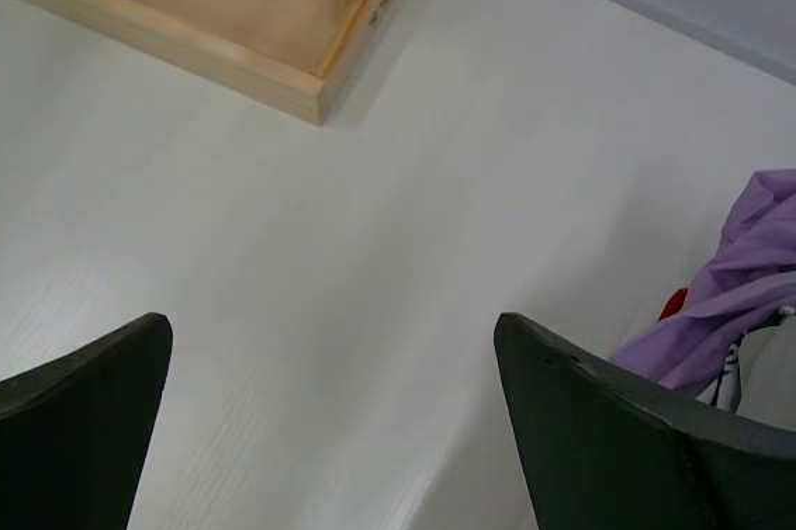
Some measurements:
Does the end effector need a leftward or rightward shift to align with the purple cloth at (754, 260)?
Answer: right
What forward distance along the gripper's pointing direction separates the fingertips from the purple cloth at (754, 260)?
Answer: 0.103 metres
